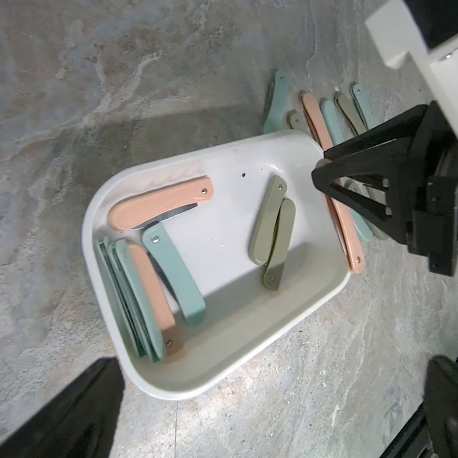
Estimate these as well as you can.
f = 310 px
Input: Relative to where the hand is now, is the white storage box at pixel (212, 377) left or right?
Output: left
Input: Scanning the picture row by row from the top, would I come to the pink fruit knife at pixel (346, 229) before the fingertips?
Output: yes
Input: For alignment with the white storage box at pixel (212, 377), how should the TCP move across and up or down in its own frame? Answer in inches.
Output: 1.7 inches to the left, then 5.1 inches down
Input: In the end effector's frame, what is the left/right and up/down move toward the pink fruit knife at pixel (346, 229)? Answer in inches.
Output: 3.3 inches to the right, then 3.9 inches down
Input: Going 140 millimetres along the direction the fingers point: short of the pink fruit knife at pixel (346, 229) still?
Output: yes
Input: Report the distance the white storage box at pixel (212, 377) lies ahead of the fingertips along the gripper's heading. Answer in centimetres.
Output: 8.7 centimetres
